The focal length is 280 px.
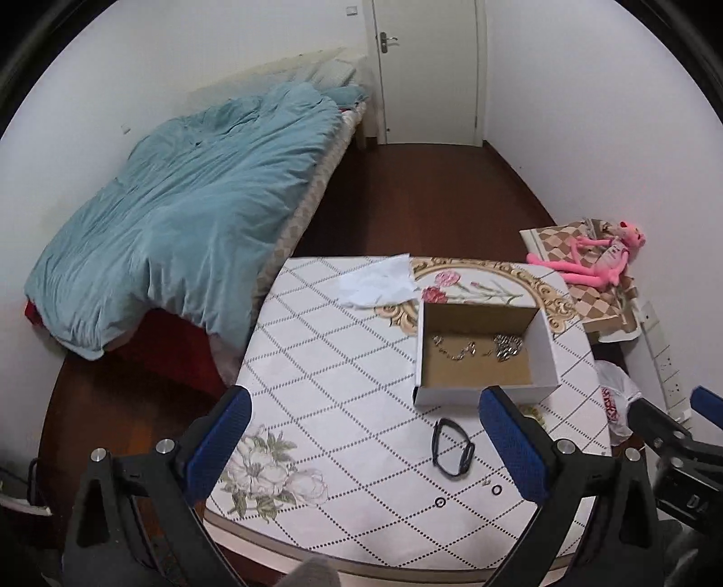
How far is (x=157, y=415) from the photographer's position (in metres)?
0.777

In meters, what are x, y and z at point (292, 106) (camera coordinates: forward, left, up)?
(1.109, 0.361, 1.021)

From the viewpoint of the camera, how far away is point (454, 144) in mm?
2071

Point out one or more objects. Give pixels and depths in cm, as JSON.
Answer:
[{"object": "black wristband", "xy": [452, 448], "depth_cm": 30.1}, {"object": "open cardboard box", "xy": [459, 372], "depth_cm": 36.3}, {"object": "teal duvet", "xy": [181, 217], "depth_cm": 40.2}]

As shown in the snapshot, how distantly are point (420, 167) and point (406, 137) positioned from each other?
0.571m

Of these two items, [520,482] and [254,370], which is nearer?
[520,482]

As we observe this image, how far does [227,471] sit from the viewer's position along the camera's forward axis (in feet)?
0.969

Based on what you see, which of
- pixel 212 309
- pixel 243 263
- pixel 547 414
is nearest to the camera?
pixel 547 414

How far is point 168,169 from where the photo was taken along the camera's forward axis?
100.4 centimetres

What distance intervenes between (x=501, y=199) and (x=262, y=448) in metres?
1.721

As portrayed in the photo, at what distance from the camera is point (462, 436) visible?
0.308 metres

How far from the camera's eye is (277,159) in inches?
24.90

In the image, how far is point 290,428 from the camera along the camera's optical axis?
336 millimetres

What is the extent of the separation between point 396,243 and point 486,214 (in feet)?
1.886

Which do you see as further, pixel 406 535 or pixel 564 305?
pixel 564 305

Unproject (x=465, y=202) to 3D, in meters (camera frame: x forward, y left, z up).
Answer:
(1.443, -0.585, 0.600)

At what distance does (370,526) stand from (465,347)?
27.7cm

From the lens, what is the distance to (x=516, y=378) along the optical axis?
0.344 meters
